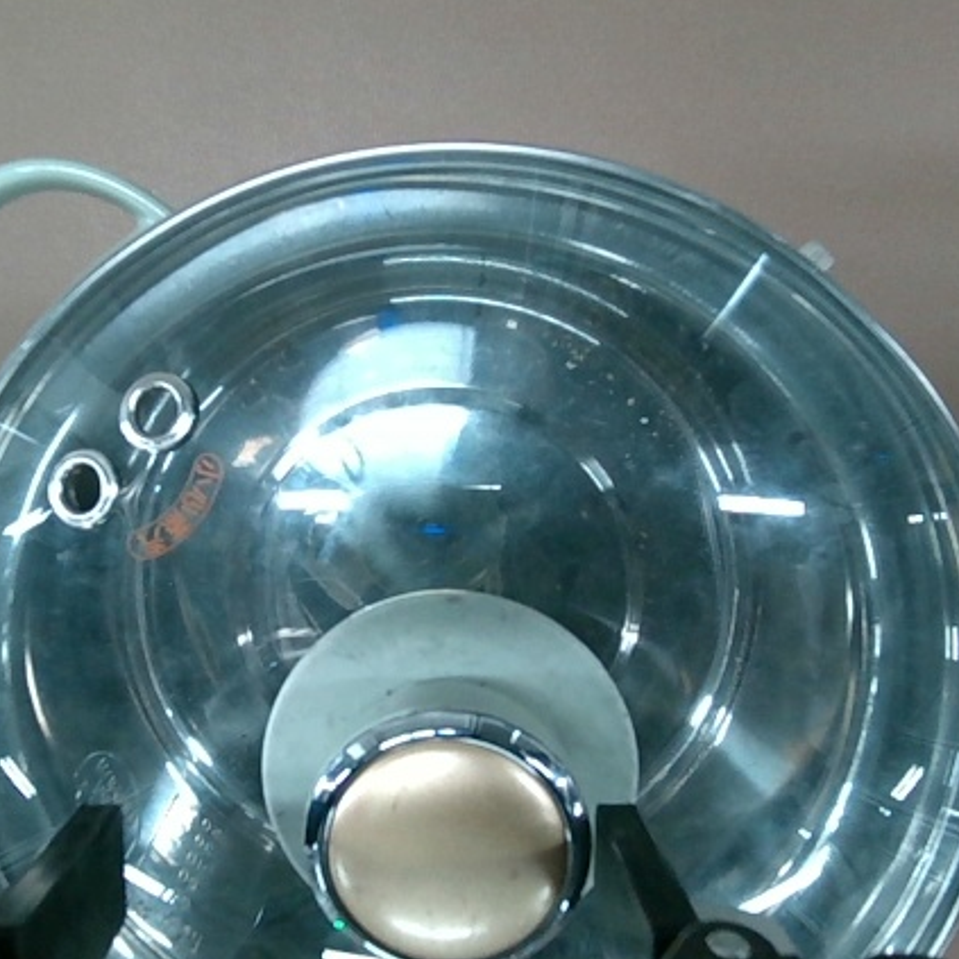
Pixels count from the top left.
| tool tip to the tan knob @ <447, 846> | 3 cm |
